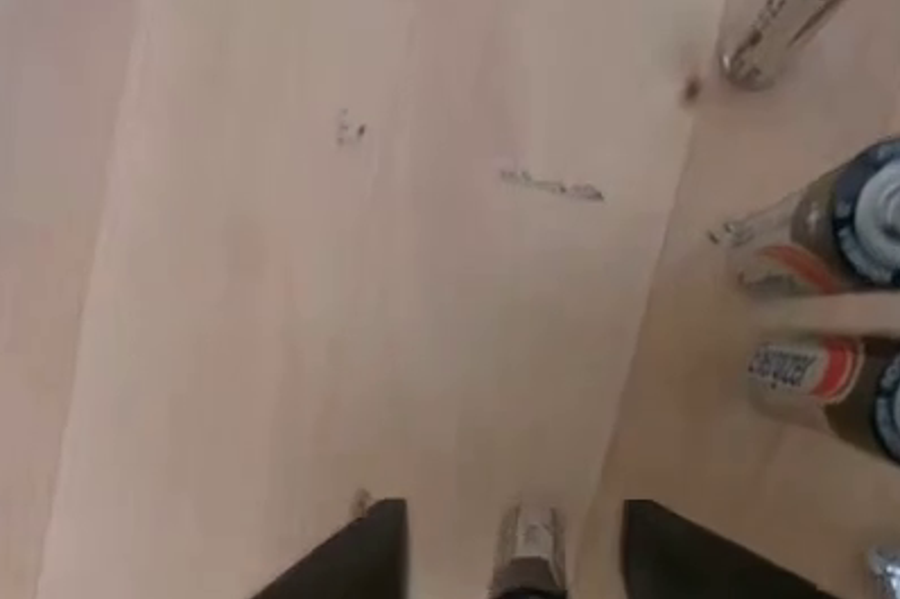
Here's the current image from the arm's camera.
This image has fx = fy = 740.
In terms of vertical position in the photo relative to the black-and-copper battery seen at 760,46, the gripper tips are further down.
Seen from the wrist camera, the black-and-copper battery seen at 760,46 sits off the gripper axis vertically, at 68mm up.
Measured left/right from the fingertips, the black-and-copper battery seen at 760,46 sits 31mm to the right.
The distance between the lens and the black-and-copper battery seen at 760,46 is 100mm.
